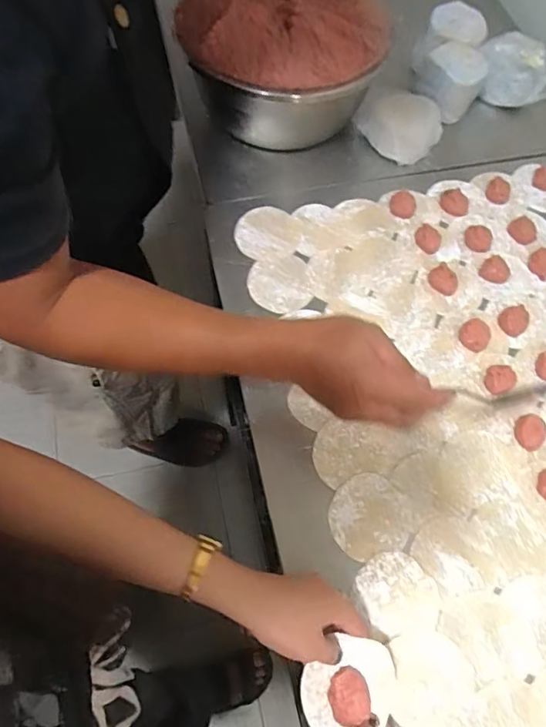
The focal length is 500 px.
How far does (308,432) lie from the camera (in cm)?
54.8

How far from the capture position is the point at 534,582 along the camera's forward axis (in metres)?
0.481

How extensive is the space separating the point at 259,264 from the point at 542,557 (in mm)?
440

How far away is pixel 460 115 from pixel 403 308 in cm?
35.5

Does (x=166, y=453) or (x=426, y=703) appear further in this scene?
(x=166, y=453)

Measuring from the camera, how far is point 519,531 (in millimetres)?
501

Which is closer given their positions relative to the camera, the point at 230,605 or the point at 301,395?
the point at 230,605

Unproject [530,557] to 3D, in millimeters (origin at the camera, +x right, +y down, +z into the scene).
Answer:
(254, 192, 491)

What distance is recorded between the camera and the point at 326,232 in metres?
0.635

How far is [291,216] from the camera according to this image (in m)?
0.642

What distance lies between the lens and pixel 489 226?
2.132 feet

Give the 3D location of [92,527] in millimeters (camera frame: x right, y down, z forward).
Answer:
(-122, 111, 338)

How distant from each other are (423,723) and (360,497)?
0.194 m

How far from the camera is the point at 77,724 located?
1.015 feet

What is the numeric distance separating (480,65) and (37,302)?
2.223ft

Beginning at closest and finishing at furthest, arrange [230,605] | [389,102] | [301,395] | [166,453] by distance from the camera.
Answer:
[230,605], [301,395], [389,102], [166,453]

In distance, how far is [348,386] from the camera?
39.6 cm

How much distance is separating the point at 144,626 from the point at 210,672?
16.6 cm

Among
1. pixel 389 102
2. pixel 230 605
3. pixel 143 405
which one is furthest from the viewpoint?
pixel 143 405

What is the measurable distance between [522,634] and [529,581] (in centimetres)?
4.9

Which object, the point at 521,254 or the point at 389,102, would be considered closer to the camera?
the point at 521,254

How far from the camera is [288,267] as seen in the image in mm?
615

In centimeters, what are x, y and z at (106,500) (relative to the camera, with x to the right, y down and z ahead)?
(-11.8, 9.6, 35.1)
